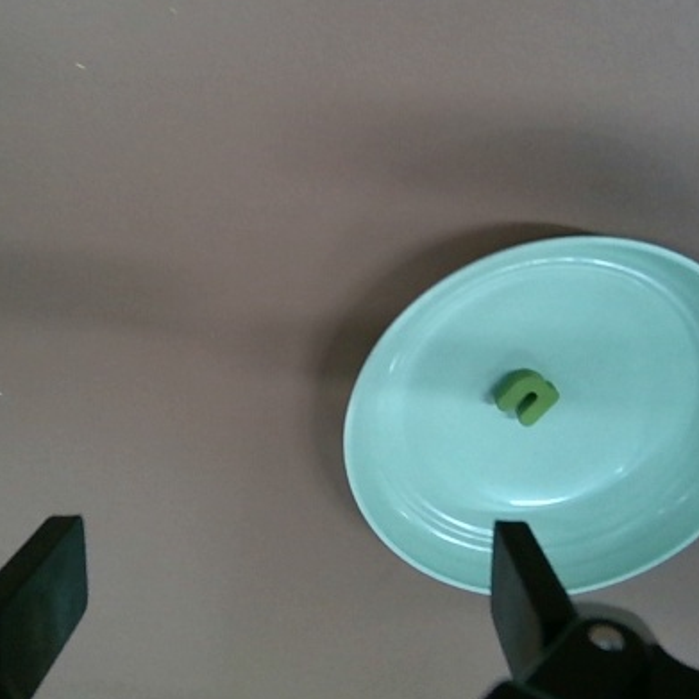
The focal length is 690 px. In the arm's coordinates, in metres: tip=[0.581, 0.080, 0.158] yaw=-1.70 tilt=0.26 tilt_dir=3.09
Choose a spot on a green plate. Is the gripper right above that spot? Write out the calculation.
Green plate: pixel (658, 469)
Going straight down, the gripper lands at: (304, 286)
Offset right in the image ≈ 0.176 m
Offset up in the image ≈ -0.100 m
Image right, in the arm's axes = (cos(yaw), sin(yaw)) = (cos(-1.70), sin(-1.70)) = (-0.129, -0.992)
Image up, in the arm's axes = (-sin(yaw), cos(yaw)) = (0.992, -0.129)
Move = offset right × image right + offset up × image up = 0.176 × (-0.129, -0.992) + (-0.100) × (0.992, -0.129) = (-0.122, -0.162) m
Target = tip + move = (0.581, 0.080) + (-0.122, -0.162) = (0.459, -0.082) m
Length of the move = √((-0.122)² + (-0.162)²) = 0.203 m
Lined up (within 0.02 m)? 0.203 ≥ 0.02, so no
